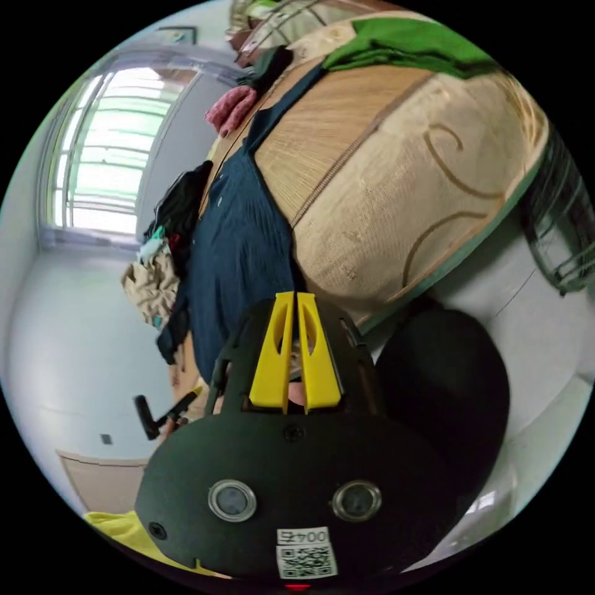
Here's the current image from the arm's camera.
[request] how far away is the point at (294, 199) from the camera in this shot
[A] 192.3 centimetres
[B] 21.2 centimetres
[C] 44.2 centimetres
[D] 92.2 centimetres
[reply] B
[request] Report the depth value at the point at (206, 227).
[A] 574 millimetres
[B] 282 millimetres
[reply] A
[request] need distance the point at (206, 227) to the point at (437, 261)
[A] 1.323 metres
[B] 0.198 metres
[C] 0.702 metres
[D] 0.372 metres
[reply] C
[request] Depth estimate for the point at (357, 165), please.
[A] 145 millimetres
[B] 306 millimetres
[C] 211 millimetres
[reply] A
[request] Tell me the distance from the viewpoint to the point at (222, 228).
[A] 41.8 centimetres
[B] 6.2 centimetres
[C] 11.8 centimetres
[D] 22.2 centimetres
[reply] A
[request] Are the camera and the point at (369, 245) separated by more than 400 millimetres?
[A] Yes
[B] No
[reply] B
